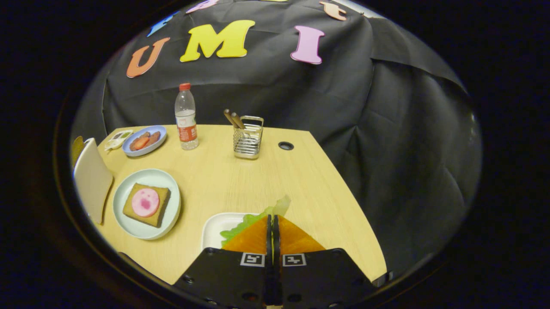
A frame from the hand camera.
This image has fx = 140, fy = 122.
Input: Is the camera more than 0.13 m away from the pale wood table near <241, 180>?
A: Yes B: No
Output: A
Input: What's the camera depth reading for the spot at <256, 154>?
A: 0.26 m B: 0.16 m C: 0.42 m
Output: C
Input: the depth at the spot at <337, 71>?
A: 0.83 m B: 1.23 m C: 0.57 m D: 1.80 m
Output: C
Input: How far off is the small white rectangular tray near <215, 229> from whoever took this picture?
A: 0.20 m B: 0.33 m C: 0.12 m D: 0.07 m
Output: A
